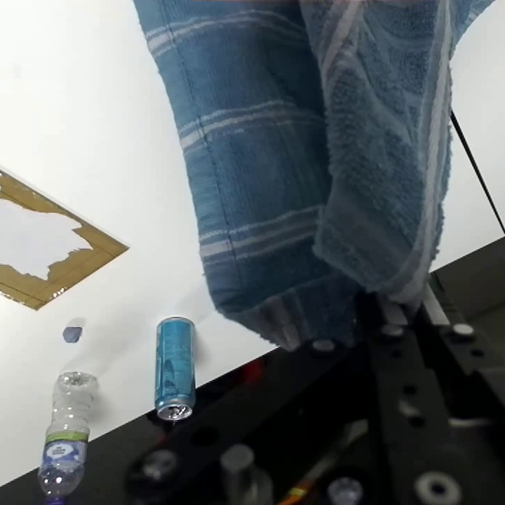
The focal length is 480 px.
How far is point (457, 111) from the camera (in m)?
0.63
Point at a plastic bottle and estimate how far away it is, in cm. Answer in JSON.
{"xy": [62, 470], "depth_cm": 81.5}
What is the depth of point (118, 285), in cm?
76.5
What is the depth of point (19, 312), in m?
0.77
